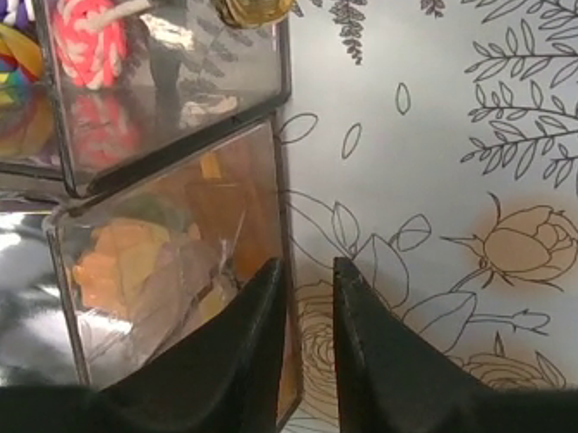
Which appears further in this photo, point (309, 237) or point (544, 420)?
point (309, 237)

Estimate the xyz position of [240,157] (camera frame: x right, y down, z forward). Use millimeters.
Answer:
(-10, -13, 148)

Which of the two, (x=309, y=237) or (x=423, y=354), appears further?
(x=309, y=237)

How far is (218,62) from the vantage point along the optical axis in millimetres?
150

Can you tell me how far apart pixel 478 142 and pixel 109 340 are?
8.0 cm

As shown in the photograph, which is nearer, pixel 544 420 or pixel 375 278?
pixel 544 420

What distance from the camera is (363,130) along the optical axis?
5.71 inches

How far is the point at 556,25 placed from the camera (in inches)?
4.73

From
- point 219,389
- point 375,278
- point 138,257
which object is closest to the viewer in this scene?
point 219,389

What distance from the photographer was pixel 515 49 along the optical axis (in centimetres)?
12.5

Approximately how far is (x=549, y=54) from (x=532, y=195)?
2.8 cm

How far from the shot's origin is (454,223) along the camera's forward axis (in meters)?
0.143

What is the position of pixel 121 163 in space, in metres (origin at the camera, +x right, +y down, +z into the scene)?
(-0.030, -0.010, 0.122)

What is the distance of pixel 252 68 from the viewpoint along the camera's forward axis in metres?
0.149

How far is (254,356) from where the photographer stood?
0.304 feet

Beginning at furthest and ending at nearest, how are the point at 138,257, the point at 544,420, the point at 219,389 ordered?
the point at 138,257 > the point at 219,389 > the point at 544,420

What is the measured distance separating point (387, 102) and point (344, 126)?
12 millimetres

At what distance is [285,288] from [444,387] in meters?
0.087

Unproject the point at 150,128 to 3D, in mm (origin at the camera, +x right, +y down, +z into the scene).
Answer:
(-28, -18, 137)

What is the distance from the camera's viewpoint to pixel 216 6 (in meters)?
0.118

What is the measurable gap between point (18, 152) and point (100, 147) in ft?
0.057

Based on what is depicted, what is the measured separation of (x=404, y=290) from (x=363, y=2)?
64mm

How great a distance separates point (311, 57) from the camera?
14.5 centimetres
